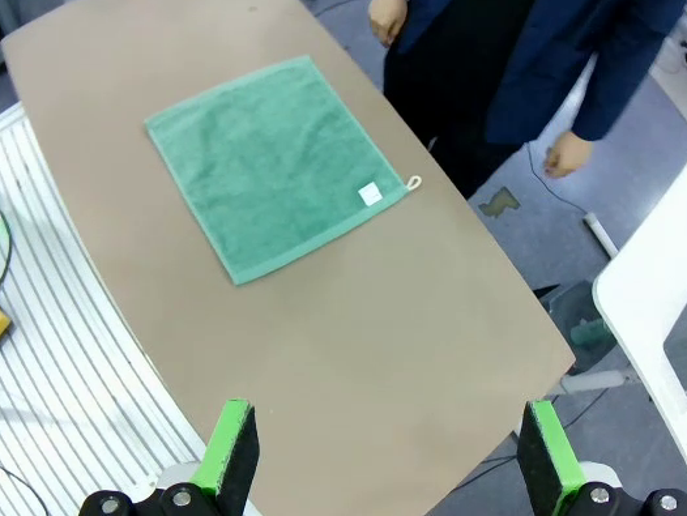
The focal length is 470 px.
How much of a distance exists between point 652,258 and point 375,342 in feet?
2.37

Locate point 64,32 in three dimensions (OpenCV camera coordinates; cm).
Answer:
(-57.1, -46.5, 76.8)

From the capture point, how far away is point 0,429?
0.65m

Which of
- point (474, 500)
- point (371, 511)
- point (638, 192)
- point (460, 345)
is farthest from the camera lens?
point (638, 192)

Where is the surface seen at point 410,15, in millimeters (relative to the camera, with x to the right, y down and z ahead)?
(136, -524, 918)

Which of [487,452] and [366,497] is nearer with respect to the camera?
[366,497]

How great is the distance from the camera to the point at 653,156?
242.4 cm

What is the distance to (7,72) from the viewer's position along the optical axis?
1.68 meters

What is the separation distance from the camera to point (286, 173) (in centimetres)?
77.7

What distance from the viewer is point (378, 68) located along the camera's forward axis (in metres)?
2.05

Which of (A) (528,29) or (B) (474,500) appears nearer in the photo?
(A) (528,29)

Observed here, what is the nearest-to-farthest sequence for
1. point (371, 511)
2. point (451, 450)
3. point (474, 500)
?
point (371, 511) → point (451, 450) → point (474, 500)

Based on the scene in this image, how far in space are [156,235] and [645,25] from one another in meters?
0.83

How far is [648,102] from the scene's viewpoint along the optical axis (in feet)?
8.57

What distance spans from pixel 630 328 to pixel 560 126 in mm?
1701

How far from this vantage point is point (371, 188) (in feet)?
2.64

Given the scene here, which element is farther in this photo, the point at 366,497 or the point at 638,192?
the point at 638,192

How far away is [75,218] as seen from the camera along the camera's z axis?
0.67m

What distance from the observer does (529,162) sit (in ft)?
6.87

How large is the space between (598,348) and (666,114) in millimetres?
2350

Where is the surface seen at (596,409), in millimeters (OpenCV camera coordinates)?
(1093, 649, 1772)

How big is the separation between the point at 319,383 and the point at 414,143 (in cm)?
46.8

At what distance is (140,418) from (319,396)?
32.7 cm
